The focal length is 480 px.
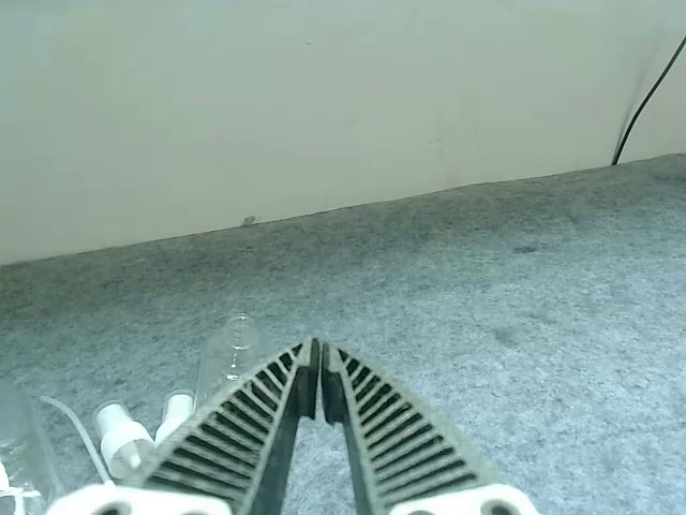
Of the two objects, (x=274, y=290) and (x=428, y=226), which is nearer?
(x=274, y=290)

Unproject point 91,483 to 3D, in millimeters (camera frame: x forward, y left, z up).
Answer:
(241, 131, -112)

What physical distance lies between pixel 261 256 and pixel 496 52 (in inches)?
10.70

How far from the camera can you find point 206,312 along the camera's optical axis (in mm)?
353

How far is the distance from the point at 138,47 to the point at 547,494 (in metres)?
0.392

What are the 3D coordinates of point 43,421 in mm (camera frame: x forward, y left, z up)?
(277, 179, -94)

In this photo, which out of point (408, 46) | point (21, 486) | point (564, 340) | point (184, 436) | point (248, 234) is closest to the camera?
point (184, 436)

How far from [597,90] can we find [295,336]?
373 mm

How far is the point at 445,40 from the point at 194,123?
222 millimetres

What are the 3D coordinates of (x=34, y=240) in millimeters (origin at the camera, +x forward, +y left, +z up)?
(427, 283, 15)

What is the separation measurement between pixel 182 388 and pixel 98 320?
0.111 m

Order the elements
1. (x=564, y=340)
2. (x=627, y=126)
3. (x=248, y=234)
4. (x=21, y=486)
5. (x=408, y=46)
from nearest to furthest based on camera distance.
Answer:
(x=21, y=486), (x=564, y=340), (x=408, y=46), (x=248, y=234), (x=627, y=126)

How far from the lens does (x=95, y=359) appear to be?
319 millimetres

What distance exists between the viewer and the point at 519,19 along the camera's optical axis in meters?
0.412

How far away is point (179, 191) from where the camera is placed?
0.432m

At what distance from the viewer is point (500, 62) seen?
16.93 inches

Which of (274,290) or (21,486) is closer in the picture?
(21,486)

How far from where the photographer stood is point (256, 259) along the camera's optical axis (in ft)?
1.346

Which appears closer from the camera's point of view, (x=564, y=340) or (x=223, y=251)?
(x=564, y=340)

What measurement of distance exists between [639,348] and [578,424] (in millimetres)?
78

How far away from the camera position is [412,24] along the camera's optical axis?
0.397 meters

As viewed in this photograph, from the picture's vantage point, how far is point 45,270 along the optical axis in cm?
41.8

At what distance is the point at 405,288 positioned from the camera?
362 mm
